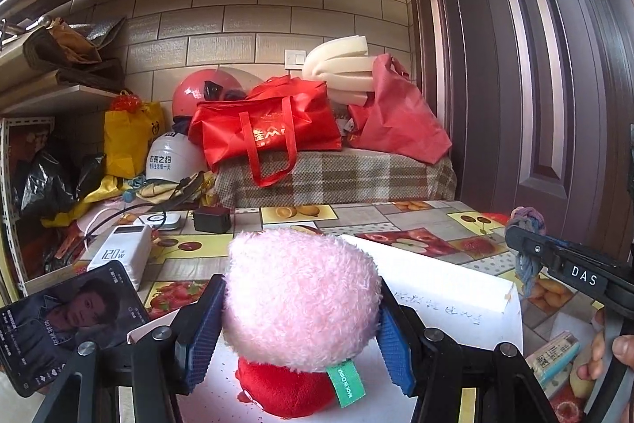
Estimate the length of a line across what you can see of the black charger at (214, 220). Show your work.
Actual size ≈ 7.4 cm
Edge pixels: (192, 220), (231, 220)
Apparent size = 231 - 192 = 39 px
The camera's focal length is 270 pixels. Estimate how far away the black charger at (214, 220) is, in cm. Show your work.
Distance from the camera = focal length · actual size / apparent size = 270 · 7.4 / 39 = 51.2 cm
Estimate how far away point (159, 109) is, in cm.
84.8
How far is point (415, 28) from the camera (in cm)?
85.1
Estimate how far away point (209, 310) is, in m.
0.089
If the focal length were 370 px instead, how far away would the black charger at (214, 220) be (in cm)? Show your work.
Distance from the camera = focal length · actual size / apparent size = 370 · 7.4 / 39 = 70.2 cm
